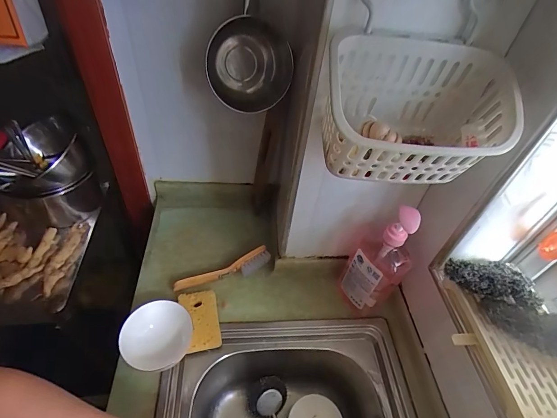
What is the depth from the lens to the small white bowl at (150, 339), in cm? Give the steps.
Edges: (119, 335), (192, 335)
Actual span parallel to the image plane ≈ 12.7 cm
Span in pixels = 192 − 119 = 73 px
Focal length ≈ 330 px
Depth = focal length × actual span / span in pixels = 330 × 12.7 / 73 = 57.4 cm
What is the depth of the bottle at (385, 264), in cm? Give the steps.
Edges: (420, 216), (346, 297)
Actual span parallel to the image plane ≈ 19.5 cm
Span in pixels = √((420 − 346)² + (297 − 216)²) = 110 px
Depth = focal length × actual span / span in pixels = 330 × 19.5 / 110 = 58.5 cm
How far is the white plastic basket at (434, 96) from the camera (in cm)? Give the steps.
Edges: (325, 105), (523, 105)
Actual span parallel to the image plane ≈ 23.7 cm
Span in pixels = 523 − 325 = 198 px
Depth = focal length × actual span / span in pixels = 330 × 23.7 / 198 = 39.5 cm
